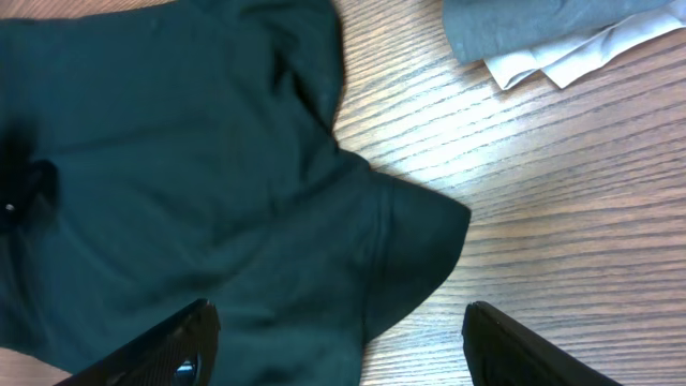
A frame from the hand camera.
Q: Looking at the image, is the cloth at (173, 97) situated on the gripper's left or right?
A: Left!
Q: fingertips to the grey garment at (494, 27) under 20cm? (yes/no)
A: yes
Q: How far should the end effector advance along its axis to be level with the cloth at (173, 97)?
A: 0.261m forward.
